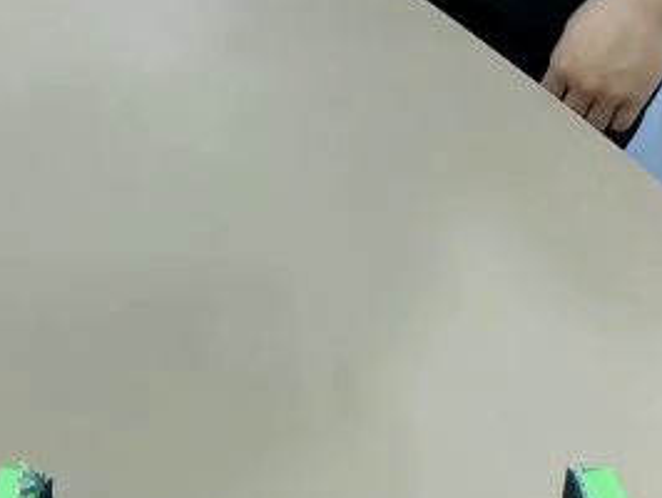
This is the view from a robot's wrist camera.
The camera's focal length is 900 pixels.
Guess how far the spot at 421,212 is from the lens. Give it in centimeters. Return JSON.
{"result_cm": 49.1}
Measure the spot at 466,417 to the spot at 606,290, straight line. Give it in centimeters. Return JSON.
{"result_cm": 12.2}
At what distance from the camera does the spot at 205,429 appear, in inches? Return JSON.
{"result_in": 15.2}
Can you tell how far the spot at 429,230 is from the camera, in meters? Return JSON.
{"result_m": 0.484}
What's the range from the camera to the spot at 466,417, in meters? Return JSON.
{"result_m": 0.408}
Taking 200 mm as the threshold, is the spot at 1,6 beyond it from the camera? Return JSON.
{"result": true}
